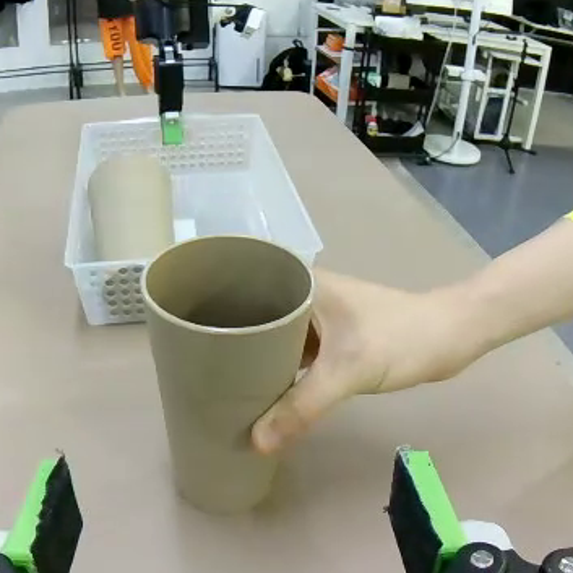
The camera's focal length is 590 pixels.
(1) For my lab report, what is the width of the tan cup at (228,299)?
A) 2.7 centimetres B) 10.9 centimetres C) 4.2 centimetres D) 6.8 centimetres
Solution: D
